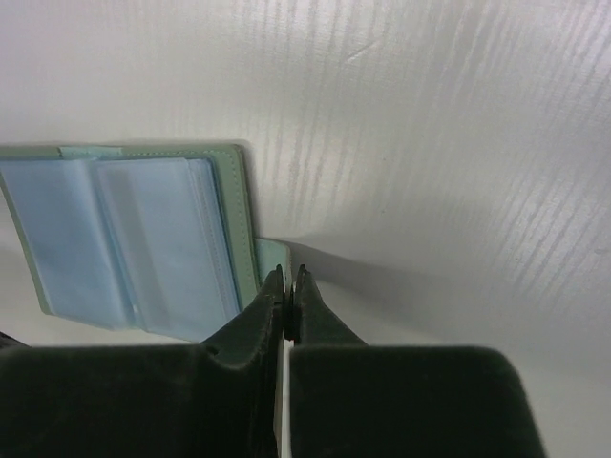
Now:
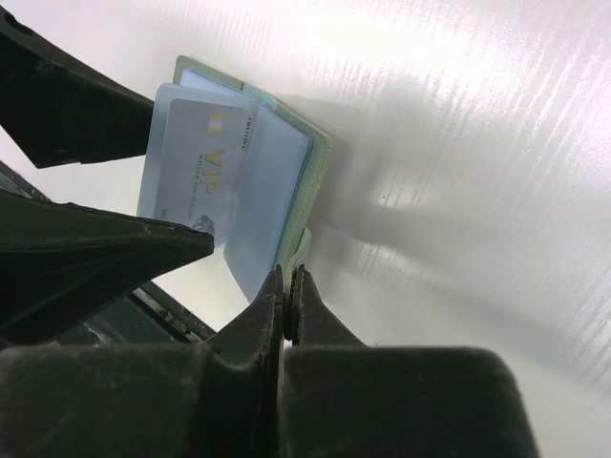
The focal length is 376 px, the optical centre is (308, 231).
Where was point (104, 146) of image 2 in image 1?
moved
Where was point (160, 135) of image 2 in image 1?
moved
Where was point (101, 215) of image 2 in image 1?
moved
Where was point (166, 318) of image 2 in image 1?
hidden
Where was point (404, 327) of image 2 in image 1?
hidden
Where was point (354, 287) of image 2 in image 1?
hidden
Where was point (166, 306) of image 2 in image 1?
hidden
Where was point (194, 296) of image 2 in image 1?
hidden
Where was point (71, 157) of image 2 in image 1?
moved
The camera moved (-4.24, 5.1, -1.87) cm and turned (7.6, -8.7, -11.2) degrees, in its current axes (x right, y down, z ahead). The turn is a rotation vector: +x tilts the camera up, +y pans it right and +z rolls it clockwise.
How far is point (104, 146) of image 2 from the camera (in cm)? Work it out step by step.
Match in image 1: it moved, so can't triangulate
Depth: about 17.8 cm
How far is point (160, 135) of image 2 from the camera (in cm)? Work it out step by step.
Match in image 1: it moved, so can't triangulate
Depth: about 16.4 cm
